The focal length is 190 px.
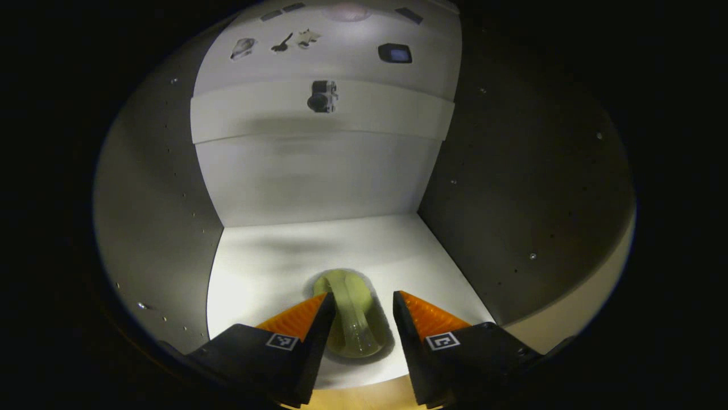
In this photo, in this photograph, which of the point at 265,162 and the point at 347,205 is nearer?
the point at 265,162

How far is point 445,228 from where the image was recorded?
0.922ft

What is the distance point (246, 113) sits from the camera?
15.5 centimetres

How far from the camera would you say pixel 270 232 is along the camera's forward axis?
26.1 cm

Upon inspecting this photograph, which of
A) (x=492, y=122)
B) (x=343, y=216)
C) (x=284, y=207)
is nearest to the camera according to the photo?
(x=492, y=122)

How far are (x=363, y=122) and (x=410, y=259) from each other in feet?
0.738

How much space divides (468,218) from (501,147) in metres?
0.123

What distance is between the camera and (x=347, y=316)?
0.132 meters

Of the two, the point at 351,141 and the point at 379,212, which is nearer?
the point at 351,141

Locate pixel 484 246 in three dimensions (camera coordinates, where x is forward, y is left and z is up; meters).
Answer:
(0.199, -0.164, -0.059)

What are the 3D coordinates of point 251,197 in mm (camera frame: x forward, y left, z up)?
(232, 161, 18)

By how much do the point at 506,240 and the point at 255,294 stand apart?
12.22 inches

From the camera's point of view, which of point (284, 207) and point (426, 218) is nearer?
point (284, 207)

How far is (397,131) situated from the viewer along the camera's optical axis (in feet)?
0.749

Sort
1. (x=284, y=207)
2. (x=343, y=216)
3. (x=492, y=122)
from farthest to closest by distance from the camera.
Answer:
(x=343, y=216)
(x=284, y=207)
(x=492, y=122)

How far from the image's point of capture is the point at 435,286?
0.213 metres

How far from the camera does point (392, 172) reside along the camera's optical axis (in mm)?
276

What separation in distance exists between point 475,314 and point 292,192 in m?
0.328

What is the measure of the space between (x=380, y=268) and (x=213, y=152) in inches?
11.30

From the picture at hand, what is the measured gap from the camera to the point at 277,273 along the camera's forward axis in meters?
0.203

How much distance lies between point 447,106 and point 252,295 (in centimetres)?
39.5

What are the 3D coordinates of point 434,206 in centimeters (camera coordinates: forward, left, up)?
(30.6, -13.0, 0.2)

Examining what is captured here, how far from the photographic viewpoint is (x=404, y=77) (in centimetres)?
17.2
